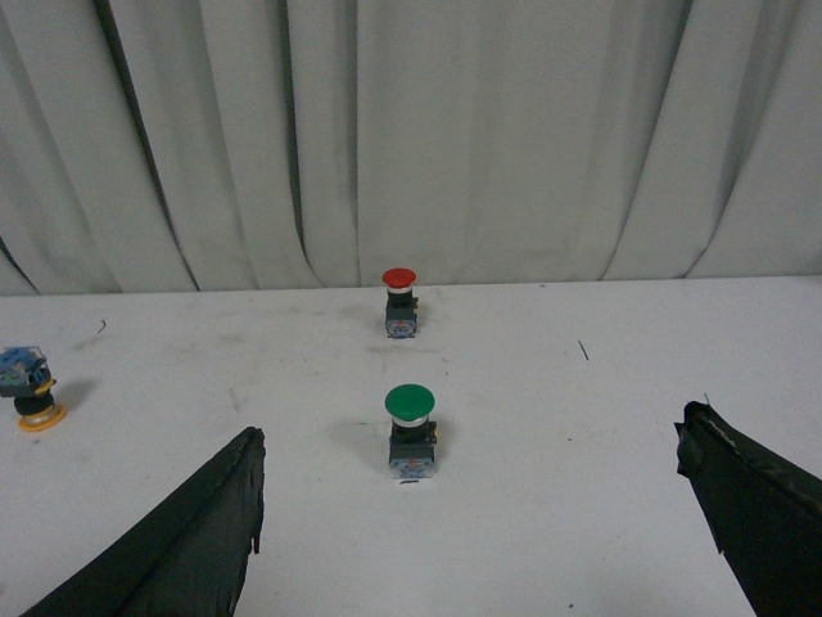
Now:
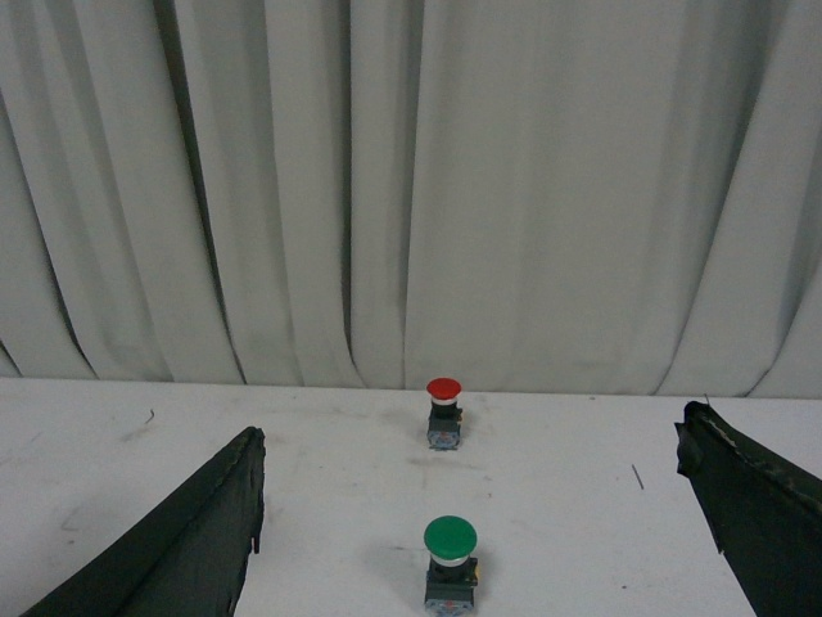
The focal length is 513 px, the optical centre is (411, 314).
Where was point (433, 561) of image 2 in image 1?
[395, 424]
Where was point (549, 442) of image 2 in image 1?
[501, 326]
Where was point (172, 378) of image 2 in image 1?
[120, 288]
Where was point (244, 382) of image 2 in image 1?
[197, 288]
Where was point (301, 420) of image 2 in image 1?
[259, 320]
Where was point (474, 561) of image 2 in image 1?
[433, 424]
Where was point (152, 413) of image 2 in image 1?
[103, 323]
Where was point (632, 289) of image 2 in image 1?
[580, 174]
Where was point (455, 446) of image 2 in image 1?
[412, 334]
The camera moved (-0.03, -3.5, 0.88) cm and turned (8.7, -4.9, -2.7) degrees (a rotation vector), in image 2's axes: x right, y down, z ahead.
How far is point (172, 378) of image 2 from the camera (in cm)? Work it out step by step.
In image 1: (120, 288)
Lens distortion: small
Corrected for the turn = (120, 288) rotated by (-8.7, 4.9, 2.7) degrees = (175, 353)
Disparity in y = 353 - 378 = -25 px
Pixels from centre = 353 - 314 = 39 px
Depth = (focal length × move down - pixels from centre × move ahead) / disparity = (513 × (-3.5) - 39 × 0.88) / (-25) = (-1795.5 - 34.32) / (-25) = -1829.82 / (-25) = 73.2 cm
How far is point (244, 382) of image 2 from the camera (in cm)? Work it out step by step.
In image 1: (197, 288)
Lens distortion: small
Corrected for the turn = (197, 288) rotated by (-8.7, 4.9, 2.7) degrees = (246, 357)
Disparity in y = 357 - 382 = -25 px
Pixels from centre = 357 - 314 = 43 px
Depth = (focal length × move down - pixels from centre × move ahead) / disparity = (513 × (-3.5) - 43 × 0.88) / (-25) = (-1795.5 - 37.84) / (-25) = -1833.34 / (-25) = 73.3 cm
